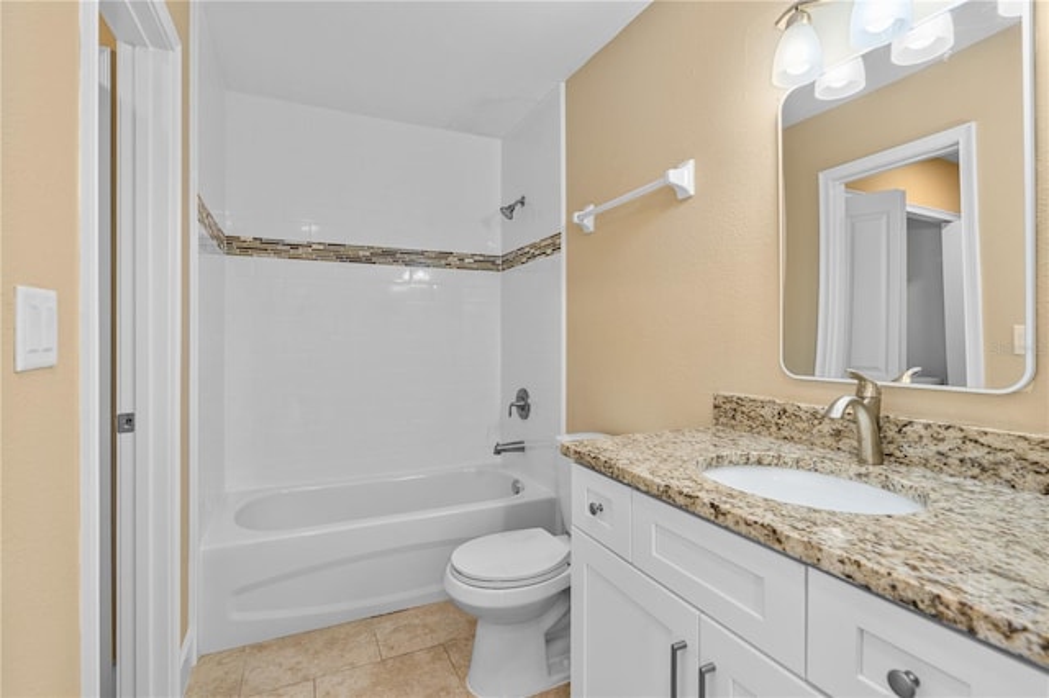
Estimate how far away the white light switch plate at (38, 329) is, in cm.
66.8
